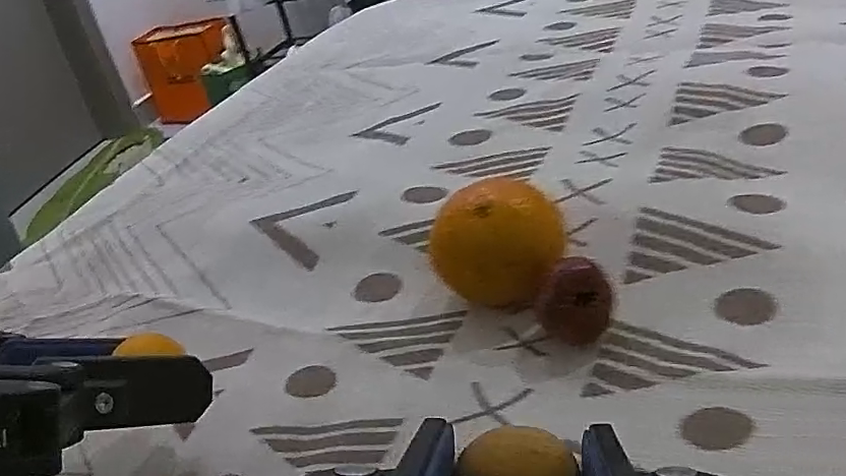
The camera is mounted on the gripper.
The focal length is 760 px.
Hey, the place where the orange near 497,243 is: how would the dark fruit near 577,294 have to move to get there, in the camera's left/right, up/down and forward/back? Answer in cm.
left 2, up 1, forward 1
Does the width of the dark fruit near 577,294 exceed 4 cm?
Nope.
